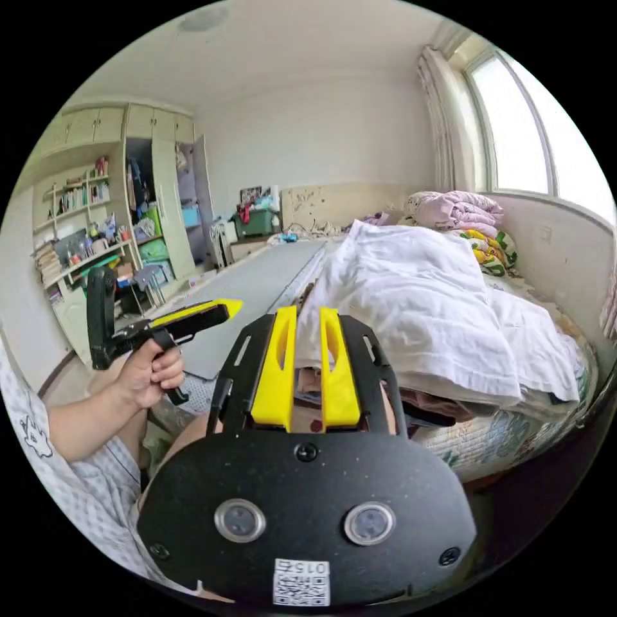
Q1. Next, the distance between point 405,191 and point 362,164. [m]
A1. 0.62 metres

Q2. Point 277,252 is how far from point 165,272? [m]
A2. 1.87 metres

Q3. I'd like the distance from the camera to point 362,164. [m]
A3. 1.72 metres

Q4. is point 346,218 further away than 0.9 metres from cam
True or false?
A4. True

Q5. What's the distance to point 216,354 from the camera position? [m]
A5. 0.34 metres

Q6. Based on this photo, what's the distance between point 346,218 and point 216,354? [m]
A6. 2.23 metres

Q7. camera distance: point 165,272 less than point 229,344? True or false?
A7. False

